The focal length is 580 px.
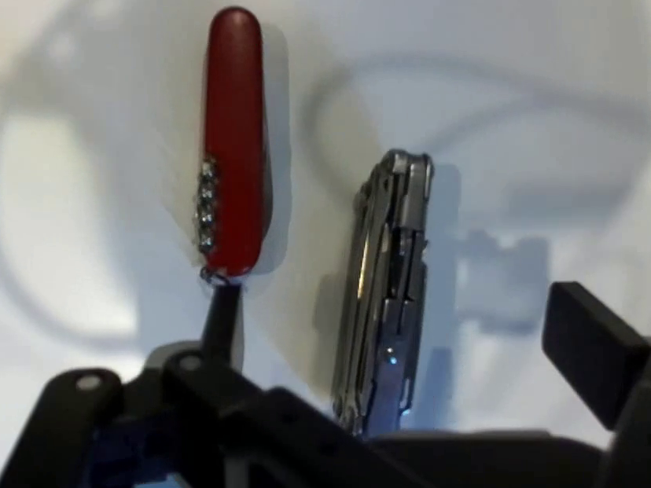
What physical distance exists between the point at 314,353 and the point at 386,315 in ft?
0.116

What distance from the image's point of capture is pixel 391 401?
201mm

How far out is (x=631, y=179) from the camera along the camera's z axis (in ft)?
0.797

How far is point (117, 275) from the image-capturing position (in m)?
0.198

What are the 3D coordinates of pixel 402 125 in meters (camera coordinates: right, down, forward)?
(0.029, -0.045, 0.221)

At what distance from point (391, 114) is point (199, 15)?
7.9 cm

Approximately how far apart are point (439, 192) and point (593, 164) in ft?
0.217

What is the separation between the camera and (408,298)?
19.7 cm

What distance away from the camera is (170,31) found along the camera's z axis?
0.660 feet

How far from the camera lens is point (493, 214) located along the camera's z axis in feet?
0.755

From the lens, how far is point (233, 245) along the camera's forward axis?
0.192 metres

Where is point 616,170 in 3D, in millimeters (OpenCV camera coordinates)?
(117, -30, 241)

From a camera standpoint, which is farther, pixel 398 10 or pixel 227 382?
pixel 398 10

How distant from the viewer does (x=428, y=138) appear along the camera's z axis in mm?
223

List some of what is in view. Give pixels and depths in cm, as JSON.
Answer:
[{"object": "pocket knife", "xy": [237, 137], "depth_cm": 19.1}, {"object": "multi-tool", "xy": [388, 287], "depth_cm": 19.6}, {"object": "desk", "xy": [46, 215], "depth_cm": 19.3}]

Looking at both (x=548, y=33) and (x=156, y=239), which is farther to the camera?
(x=548, y=33)

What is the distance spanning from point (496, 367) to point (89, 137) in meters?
0.175
